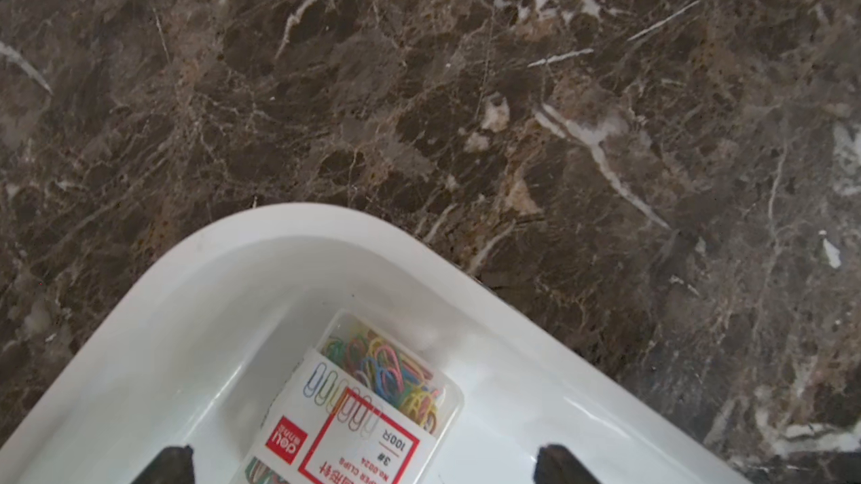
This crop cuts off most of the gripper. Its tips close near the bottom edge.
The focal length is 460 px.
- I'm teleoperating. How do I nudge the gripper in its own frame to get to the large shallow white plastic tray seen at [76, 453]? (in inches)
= 3.1 to the left, 0.9 down, 0.8 forward
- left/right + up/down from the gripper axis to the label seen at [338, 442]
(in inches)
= 0.3 to the left, 1.6 down
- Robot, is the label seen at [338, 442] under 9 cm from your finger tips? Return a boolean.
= true
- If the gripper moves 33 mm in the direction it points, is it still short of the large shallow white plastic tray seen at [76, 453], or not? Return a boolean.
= false
